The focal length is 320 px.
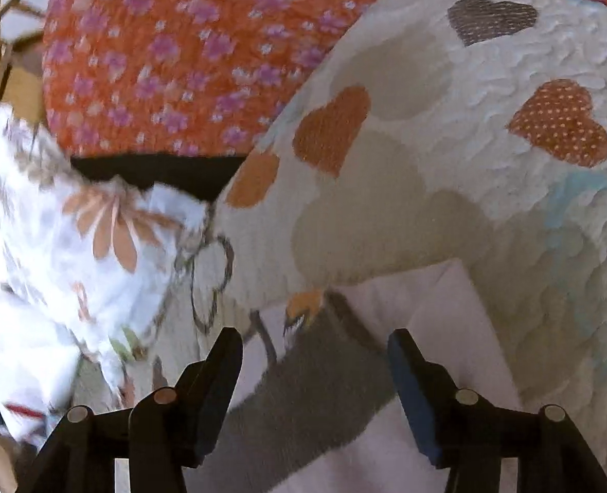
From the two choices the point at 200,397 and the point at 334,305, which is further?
the point at 334,305

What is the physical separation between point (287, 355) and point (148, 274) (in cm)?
28.2

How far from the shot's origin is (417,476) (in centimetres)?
11.1

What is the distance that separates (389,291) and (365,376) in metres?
0.05

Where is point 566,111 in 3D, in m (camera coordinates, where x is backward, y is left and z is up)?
(-0.118, -0.145, 0.077)

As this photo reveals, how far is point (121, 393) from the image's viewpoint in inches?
19.37

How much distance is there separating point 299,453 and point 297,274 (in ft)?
0.42

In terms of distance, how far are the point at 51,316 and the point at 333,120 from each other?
2.189 ft

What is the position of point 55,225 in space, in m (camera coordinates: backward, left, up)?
(-0.340, 0.346, 0.030)

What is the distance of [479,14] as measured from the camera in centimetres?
17.1

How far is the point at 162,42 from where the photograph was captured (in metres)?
0.28

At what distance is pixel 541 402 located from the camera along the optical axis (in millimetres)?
98

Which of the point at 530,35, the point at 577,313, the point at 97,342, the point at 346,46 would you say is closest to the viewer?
the point at 577,313

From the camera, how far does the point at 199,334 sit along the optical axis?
326 mm

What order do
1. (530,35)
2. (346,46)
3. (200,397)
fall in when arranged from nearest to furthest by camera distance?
(200,397) → (530,35) → (346,46)

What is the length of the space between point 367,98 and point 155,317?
0.41 metres

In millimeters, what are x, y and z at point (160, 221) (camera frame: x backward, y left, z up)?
(-394, 192, 34)

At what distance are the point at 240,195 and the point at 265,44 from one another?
18.6cm

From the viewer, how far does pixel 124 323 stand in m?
0.43

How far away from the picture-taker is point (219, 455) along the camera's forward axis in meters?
0.22

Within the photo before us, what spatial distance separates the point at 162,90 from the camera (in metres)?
0.33

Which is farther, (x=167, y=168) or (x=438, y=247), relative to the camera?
(x=167, y=168)
